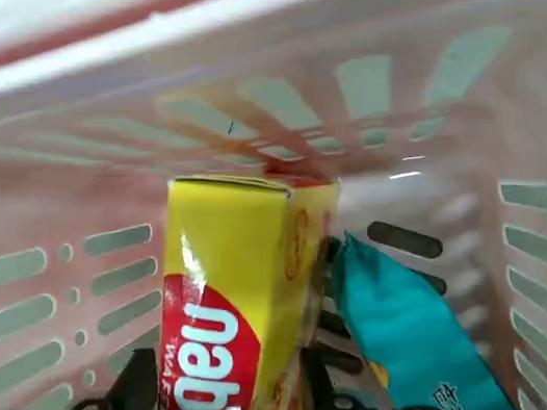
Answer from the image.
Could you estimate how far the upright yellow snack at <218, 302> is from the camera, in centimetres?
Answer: 11.1
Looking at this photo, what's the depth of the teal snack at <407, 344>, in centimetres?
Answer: 14.6
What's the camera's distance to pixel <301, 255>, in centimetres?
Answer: 13.3
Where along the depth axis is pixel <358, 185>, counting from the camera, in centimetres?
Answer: 19.1
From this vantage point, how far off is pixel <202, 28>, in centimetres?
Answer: 4.6
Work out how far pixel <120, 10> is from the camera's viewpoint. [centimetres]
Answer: 4.8
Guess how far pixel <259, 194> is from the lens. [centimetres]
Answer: 10.9
